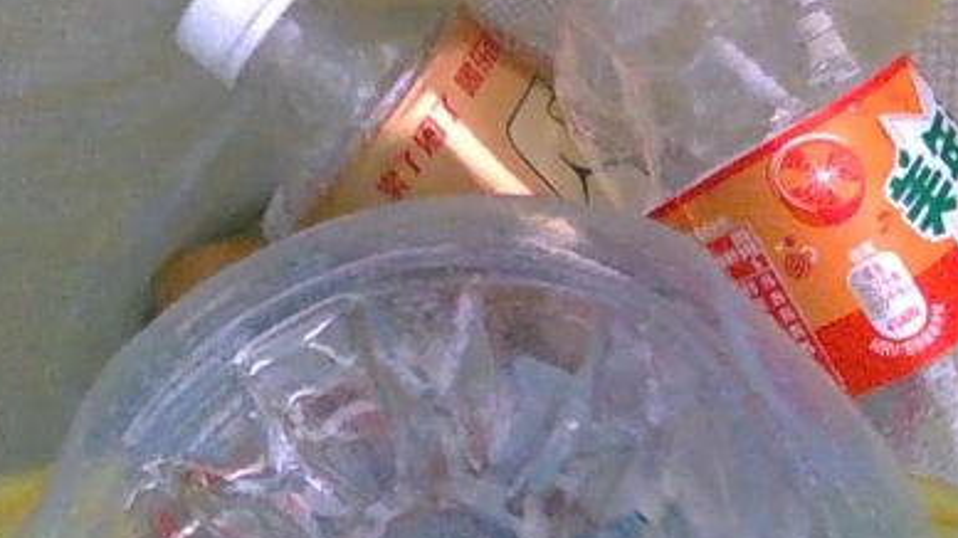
Suppose the image is cut down the middle and the two halves trade places. Would the orange-capped bottle near (828,183) then sit in the left-hand half?
=> yes
If you're looking at the orange-capped bottle near (828,183) in the image and want to look at the white-capped bottle near (374,124) next, which way do you shift your gaze, left or right?
=> left
